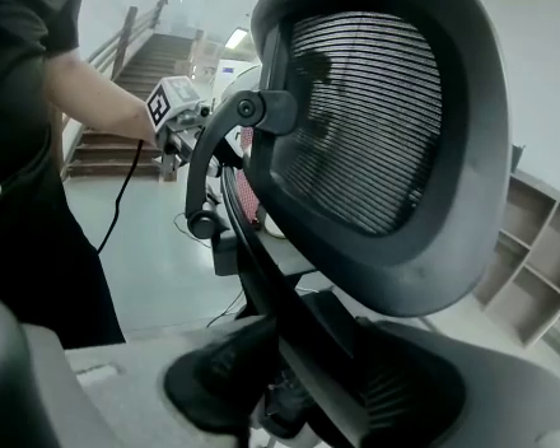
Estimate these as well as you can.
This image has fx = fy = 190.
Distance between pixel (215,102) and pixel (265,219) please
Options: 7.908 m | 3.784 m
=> 3.784 m
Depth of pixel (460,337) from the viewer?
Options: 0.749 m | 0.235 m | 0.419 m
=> 0.419 m
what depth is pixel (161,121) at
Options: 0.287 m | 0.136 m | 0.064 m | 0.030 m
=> 0.287 m
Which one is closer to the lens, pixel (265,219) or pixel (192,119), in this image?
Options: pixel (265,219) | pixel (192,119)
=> pixel (192,119)
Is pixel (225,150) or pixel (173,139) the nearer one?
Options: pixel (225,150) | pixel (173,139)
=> pixel (173,139)
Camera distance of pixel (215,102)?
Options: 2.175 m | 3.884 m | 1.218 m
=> 3.884 m
